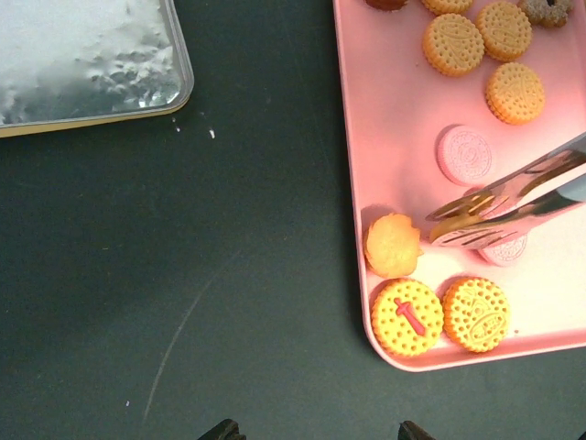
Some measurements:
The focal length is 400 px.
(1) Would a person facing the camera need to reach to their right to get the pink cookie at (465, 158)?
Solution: no
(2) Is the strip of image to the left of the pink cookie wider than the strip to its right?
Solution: yes
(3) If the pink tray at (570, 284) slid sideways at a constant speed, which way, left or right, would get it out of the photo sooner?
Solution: right
